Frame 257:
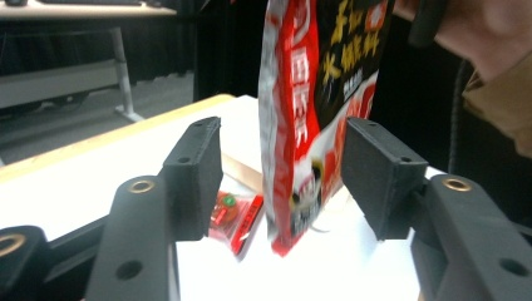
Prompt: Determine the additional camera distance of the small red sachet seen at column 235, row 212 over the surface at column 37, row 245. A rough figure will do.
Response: 12in

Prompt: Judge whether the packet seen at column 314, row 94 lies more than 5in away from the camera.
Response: Yes

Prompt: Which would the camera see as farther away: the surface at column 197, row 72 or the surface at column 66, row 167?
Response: The surface at column 197, row 72

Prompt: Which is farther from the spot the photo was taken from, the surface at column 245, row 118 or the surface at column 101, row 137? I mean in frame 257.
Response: The surface at column 245, row 118

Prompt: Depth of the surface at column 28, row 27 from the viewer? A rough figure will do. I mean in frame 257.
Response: 35in

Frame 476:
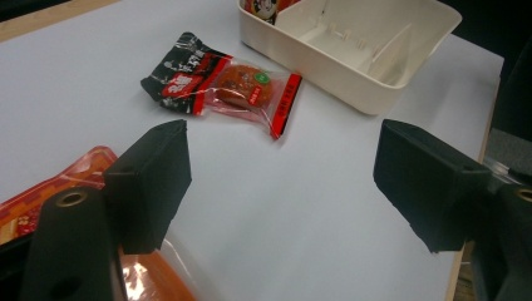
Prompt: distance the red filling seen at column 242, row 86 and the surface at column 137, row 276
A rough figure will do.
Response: 8in

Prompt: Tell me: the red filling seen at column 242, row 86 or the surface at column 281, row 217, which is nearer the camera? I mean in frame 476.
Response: The surface at column 281, row 217

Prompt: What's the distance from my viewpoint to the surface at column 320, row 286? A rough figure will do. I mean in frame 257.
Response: 12in

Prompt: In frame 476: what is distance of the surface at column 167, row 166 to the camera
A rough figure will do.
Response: 3in

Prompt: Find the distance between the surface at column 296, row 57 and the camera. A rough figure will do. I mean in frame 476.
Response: 13in

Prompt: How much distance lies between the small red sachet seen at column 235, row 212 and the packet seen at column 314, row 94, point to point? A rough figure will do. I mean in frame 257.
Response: 9in

